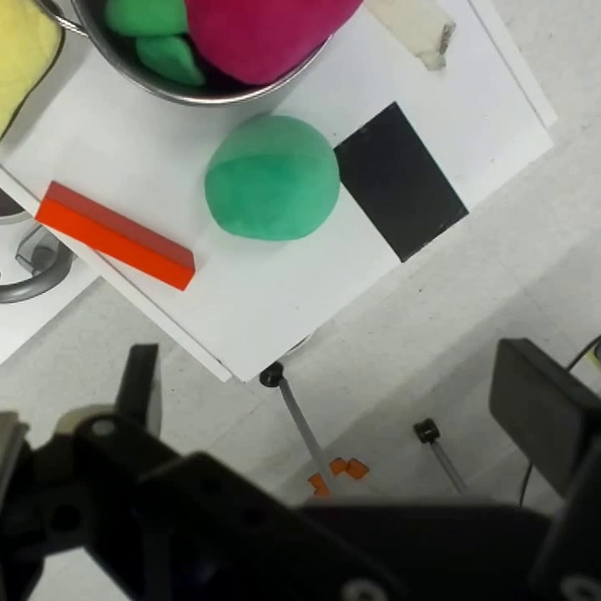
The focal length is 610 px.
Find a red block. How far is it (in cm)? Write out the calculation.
Location: (116, 235)
Endpoints: (43, 199), (193, 276)
Span in pixels = √((193 - 43)² + (276 - 199)²) = 169 px
Physical span ≈ 8.9 cm
Depth = focal length × physical span / span in pixels = 610 × 8.9 / 169 = 32.1 cm
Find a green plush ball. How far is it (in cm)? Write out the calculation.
Location: (273, 177)
Endpoints: (205, 177), (339, 177)
Span in pixels = 339 - 205 = 134 px
Physical span ≈ 6.6 cm
Depth = focal length × physical span / span in pixels = 610 × 6.6 / 134 = 30.0 cm
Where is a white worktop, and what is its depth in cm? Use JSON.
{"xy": [154, 159], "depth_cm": 33.7}
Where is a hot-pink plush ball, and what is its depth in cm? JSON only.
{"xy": [262, 37], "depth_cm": 24.4}
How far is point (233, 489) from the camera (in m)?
0.090
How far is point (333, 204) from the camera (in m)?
0.304
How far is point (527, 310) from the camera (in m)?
1.299
